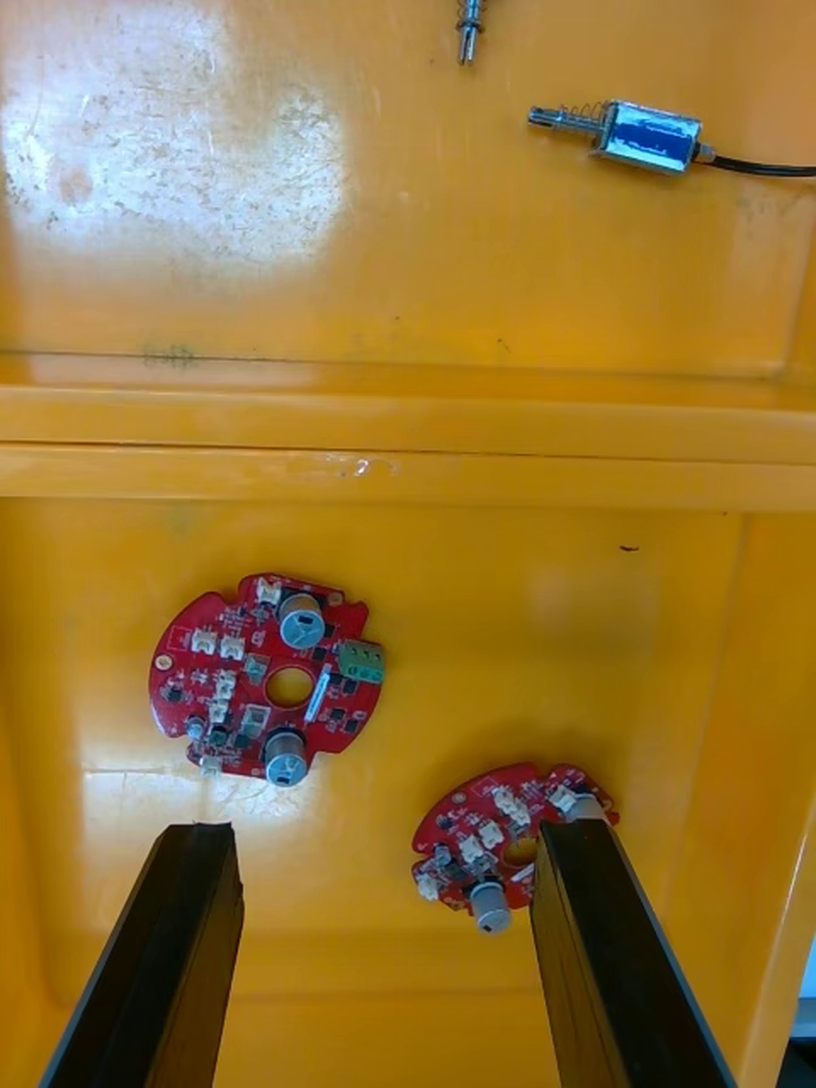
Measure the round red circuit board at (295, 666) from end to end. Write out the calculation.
Physical span ≈ 9.1 cm
Opposite edges: (152, 702), (376, 646)
Span in the image = √((376 - 152)² + (702 - 646)²) = 231 px
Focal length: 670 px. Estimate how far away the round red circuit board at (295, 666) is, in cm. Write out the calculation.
Depth = focal length × physical span / span in the image = 670 × 9.1 / 231 = 26.4 cm
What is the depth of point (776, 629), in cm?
25.4
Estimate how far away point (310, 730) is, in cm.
27.9
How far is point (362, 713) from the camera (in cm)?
28.0
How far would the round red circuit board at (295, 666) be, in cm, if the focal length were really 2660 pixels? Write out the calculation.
Depth = focal length × physical span / span in the image = 2660 × 9.1 / 231 = 104.8 cm
